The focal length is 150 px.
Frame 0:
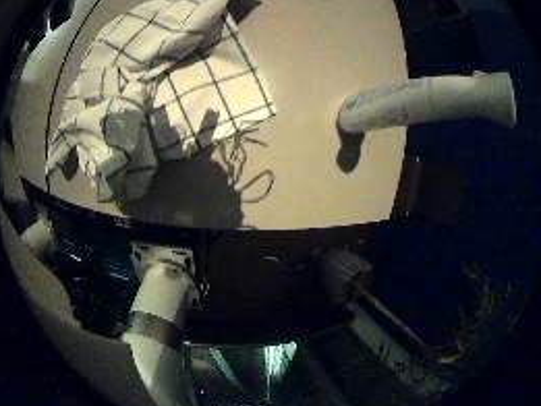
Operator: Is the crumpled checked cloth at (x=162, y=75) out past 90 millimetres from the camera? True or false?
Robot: true
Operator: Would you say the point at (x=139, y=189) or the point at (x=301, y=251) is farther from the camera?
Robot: I think the point at (x=301, y=251).
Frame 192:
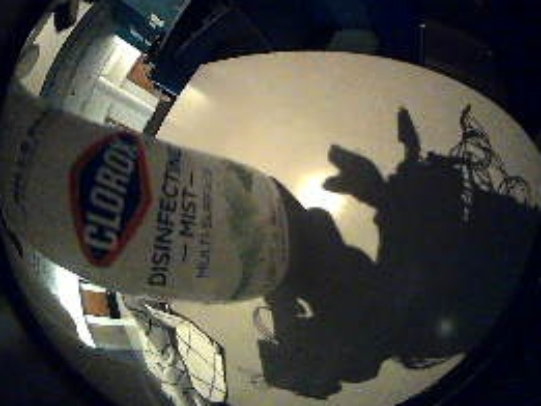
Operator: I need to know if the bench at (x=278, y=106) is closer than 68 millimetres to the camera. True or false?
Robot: false
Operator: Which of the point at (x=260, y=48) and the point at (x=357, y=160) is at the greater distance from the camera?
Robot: The point at (x=260, y=48) is deeper.
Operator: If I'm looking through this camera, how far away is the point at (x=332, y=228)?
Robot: 105 millimetres or so.
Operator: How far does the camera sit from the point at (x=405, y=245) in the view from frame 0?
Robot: Its depth is about 1212 millimetres.
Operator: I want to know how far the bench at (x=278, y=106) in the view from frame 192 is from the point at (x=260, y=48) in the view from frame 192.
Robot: Looks like 1353 millimetres.
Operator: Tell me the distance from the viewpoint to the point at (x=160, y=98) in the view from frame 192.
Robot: 3428 millimetres, roughly.
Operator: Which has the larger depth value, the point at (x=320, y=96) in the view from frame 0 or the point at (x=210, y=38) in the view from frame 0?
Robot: The point at (x=320, y=96) in the view from frame 0 is further away.
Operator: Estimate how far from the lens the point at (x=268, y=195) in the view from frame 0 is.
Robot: Estimated at 244 millimetres.
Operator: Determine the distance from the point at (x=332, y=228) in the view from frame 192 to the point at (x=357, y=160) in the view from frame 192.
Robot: They're about 52 millimetres apart.
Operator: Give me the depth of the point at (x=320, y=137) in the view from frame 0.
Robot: It's roughly 234 millimetres from the lens.
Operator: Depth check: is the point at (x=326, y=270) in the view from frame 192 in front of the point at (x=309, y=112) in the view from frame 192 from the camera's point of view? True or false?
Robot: true
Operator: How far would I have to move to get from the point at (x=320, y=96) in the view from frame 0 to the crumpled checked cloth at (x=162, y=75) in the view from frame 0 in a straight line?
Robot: The distance is about 245 millimetres.
